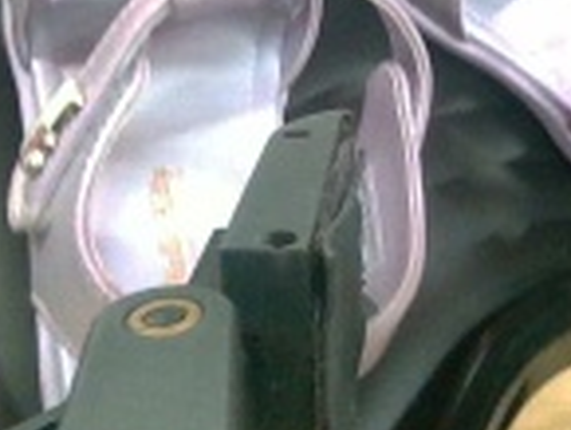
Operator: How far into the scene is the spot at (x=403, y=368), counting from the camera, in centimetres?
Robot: 18.5 cm
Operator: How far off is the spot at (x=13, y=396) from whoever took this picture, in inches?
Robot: 6.9 in
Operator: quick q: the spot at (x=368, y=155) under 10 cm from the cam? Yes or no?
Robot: no
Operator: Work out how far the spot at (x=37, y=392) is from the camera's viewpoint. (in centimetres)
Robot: 17.6 cm
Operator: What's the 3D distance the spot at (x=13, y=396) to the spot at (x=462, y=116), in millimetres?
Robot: 128 mm
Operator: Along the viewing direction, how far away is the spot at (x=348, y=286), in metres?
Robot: 0.095 m
